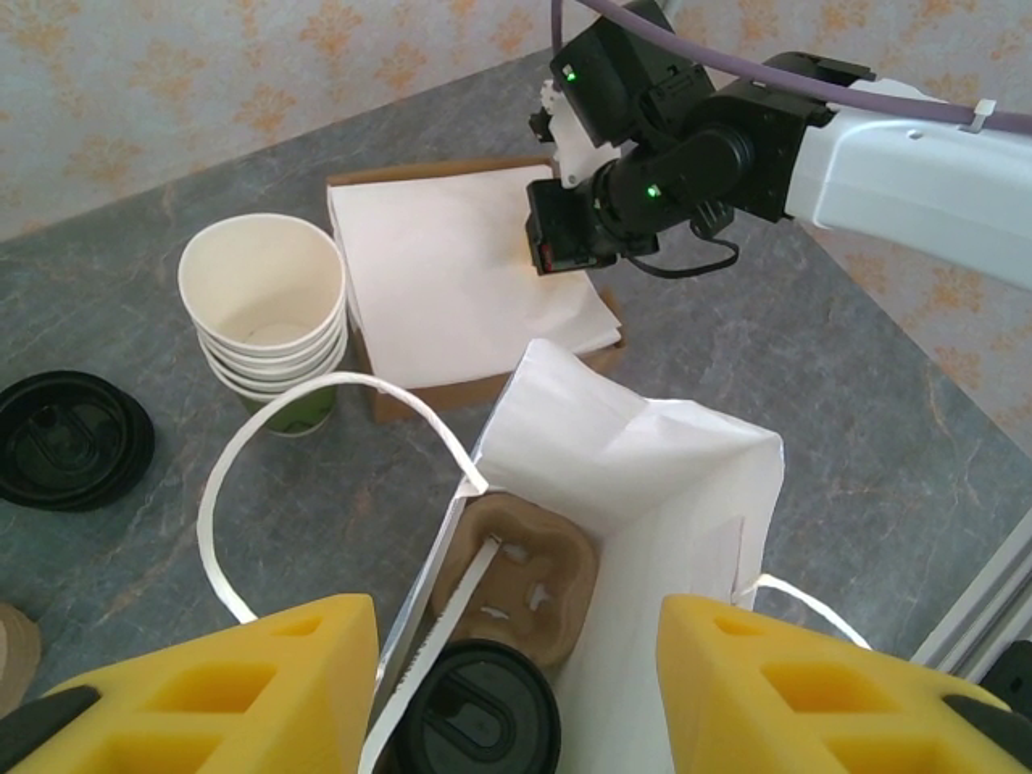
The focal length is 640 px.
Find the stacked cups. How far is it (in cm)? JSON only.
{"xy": [268, 305], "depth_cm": 41.2}
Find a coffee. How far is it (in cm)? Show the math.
Pixel: (481, 729)
Opposite edges: (408, 706), (555, 706)
Size in pixels = 555 - 408 = 147 px
Real size ≈ 7.6 cm
Depth = focal length × real size / size in pixels = 640 × 7.6 / 147 = 33.1 cm
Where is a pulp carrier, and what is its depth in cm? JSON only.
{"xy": [524, 589], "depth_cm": 46.6}
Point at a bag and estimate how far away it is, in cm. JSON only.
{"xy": [645, 484], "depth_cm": 34.0}
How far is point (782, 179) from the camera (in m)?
0.31
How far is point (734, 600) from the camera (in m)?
0.24
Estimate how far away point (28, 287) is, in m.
0.50
